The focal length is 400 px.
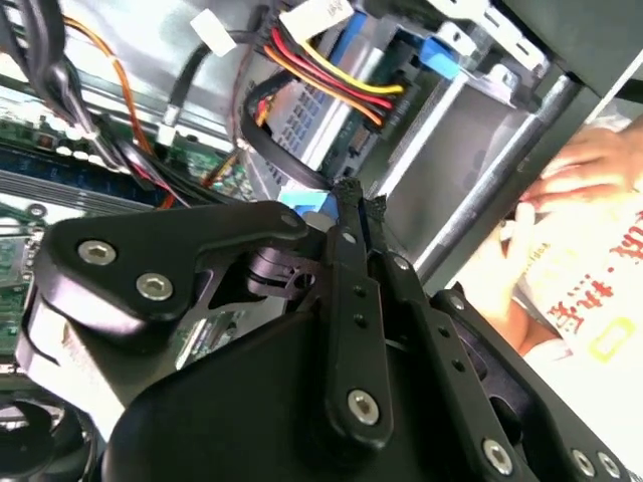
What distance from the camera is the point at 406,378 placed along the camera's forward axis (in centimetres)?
8.3

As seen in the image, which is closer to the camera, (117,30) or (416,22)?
(416,22)

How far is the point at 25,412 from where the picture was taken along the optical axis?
0.309 m

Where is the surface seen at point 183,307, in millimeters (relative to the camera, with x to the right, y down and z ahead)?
(-24, 12, 69)

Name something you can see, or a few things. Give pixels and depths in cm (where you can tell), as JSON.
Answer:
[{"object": "black wire", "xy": [264, 141]}, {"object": "blue plug", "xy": [301, 199], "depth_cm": 18.2}]

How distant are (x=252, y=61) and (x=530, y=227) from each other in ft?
1.056

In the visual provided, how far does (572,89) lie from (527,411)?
152mm

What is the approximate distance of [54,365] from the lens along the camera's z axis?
7.4 cm

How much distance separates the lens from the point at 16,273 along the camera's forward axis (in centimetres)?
29.3

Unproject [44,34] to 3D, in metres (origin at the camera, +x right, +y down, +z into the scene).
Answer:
(-0.095, -0.071, 0.136)

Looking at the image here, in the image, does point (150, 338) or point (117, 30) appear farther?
point (117, 30)

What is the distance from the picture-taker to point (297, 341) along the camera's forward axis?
8.0 cm

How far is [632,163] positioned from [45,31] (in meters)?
0.489

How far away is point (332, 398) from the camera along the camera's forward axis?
61mm

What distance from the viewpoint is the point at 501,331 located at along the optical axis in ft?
1.966

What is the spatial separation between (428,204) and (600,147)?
27.6 centimetres

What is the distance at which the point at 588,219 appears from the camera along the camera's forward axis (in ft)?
1.967

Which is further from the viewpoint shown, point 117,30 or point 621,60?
point 117,30
